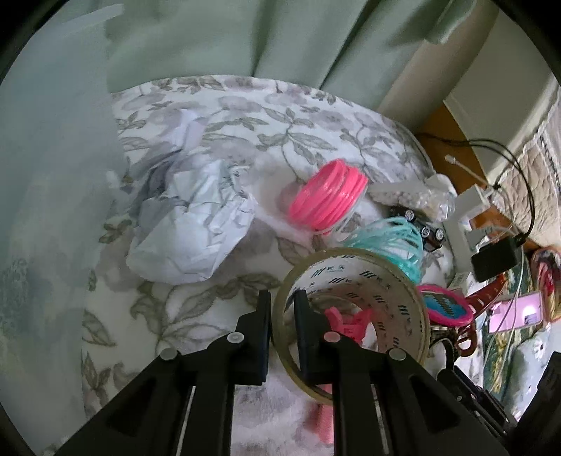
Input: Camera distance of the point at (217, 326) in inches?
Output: about 5.3 inches
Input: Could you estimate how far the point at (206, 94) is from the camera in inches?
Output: about 9.6 inches
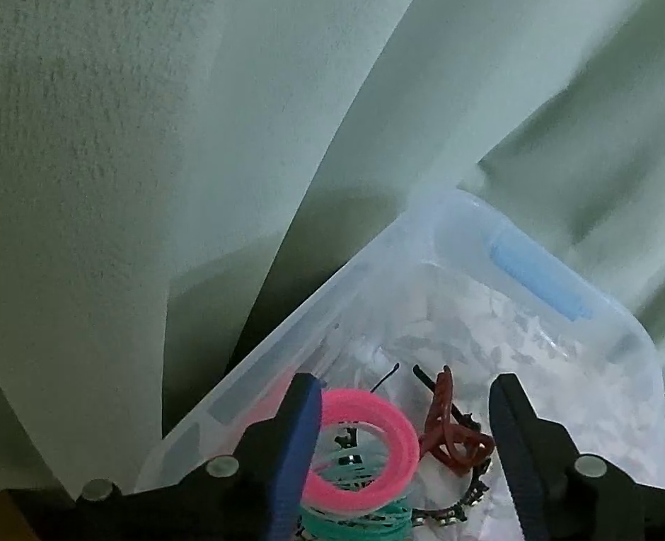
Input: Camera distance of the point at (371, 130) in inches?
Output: about 14.9 inches
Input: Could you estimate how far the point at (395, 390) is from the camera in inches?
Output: about 14.2 inches
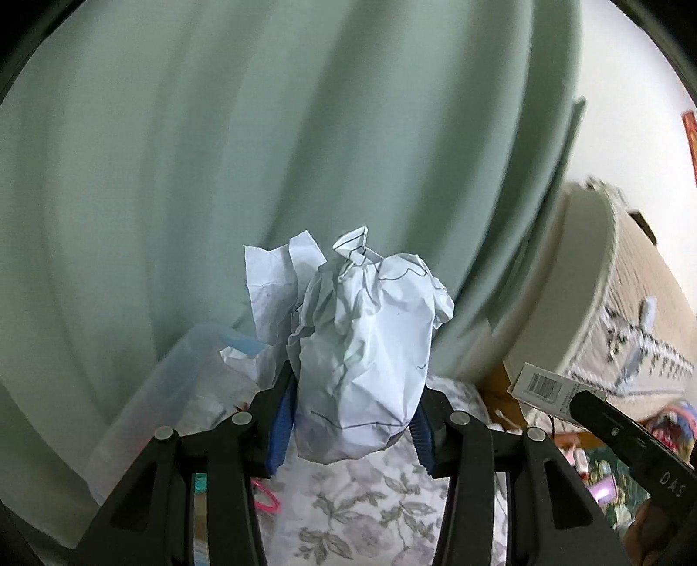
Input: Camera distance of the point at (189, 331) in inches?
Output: about 12.9 inches
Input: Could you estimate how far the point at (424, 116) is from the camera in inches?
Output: about 13.2 inches
